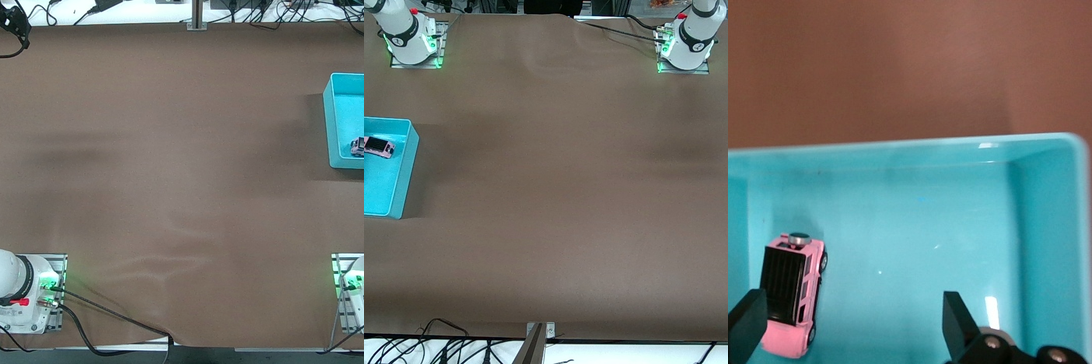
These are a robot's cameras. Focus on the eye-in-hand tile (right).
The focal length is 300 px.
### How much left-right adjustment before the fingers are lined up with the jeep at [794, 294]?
Left: 63 mm.

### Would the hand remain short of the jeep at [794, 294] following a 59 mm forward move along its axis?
Yes.

